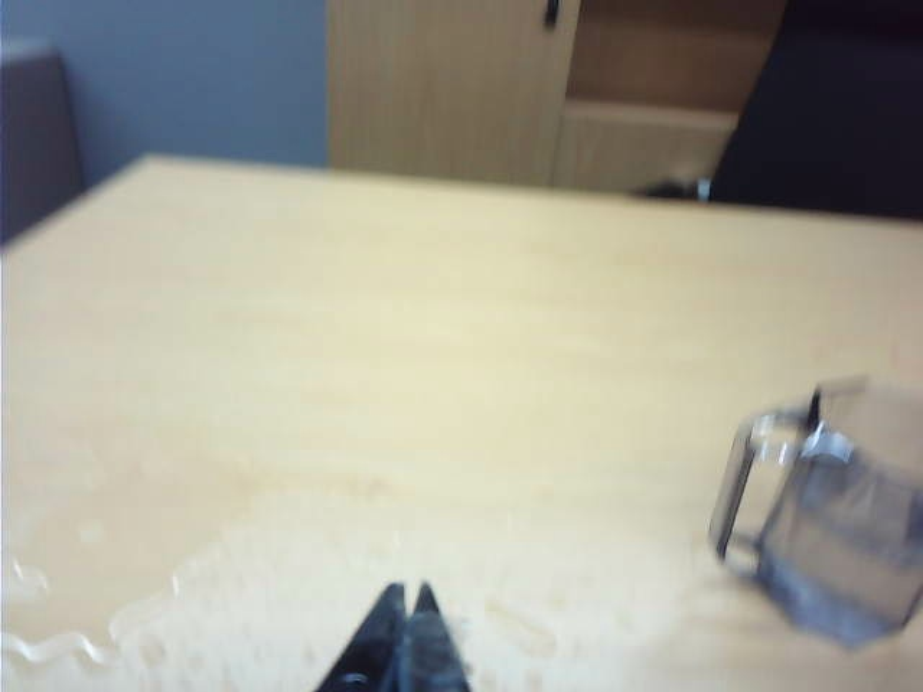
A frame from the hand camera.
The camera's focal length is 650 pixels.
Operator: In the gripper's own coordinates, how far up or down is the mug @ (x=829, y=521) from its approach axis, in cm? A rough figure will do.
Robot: down 12 cm
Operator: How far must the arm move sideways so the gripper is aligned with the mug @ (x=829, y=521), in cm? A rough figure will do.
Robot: right 16 cm
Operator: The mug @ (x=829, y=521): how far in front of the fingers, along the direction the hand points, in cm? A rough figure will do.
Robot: roughly 14 cm
